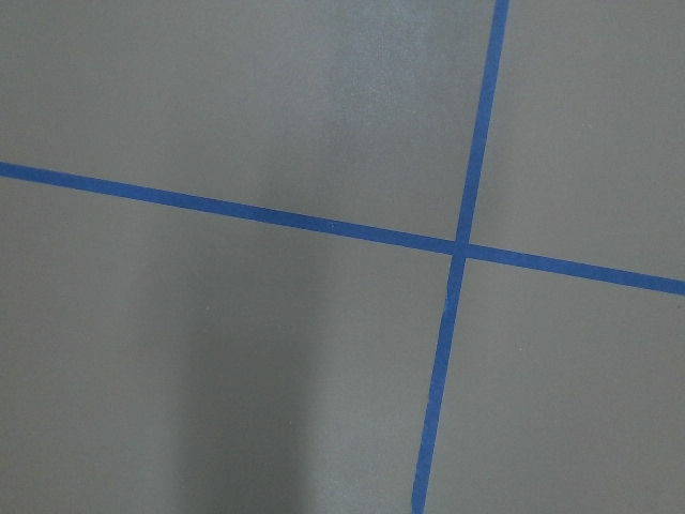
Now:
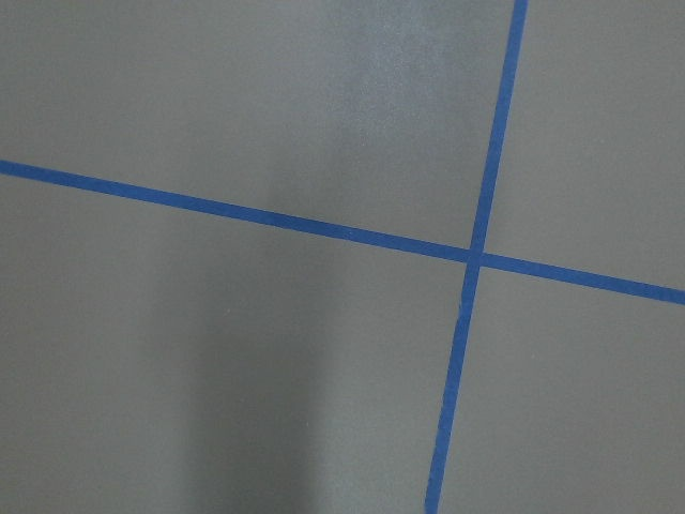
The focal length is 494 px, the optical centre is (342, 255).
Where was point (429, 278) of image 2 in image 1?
[414, 271]
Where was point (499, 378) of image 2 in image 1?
[486, 372]
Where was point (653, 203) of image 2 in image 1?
[643, 190]
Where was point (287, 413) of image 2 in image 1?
[270, 411]
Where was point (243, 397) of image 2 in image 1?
[225, 396]
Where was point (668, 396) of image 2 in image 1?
[659, 388]
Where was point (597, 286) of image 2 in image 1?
[586, 276]
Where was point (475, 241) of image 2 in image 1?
[461, 232]
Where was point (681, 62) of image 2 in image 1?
[672, 43]
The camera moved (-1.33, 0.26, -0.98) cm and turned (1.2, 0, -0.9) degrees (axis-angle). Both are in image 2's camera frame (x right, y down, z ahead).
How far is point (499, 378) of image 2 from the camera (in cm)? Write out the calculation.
Same point in image 1: (486, 372)
Lens distortion: small
With the camera's turn undone = (486, 372) rotated by (-1.2, 0, 0.9) degrees = (485, 385)
Parallax in x = 485 - 499 = -14 px
Pixels from centre = 485 - 342 = 143 px
Depth = (focal length * move right - pixels from centre * move ahead) / parallax = (494 * (-1.33) - 143 * (-0.98)) / (-14) = (-657.02 - (-140.14)) / (-14) = -516.88 / (-14) = 36.9 cm
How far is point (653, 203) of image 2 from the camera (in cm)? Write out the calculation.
Same point in image 1: (643, 190)
Lens distortion: small
With the camera's turn undone = (643, 190) rotated by (-1.2, 0, 0.9) degrees = (643, 205)
Parallax in x = 643 - 653 = -10 px
Pixels from centre = 643 - 342 = 301 px
Depth = (focal length * move right - pixels from centre * move ahead) / parallax = (494 * (-1.33) - 301 * (-0.98)) / (-10) = (-657.02 - (-294.98)) / (-10) = -362.04 / (-10) = 36.2 cm
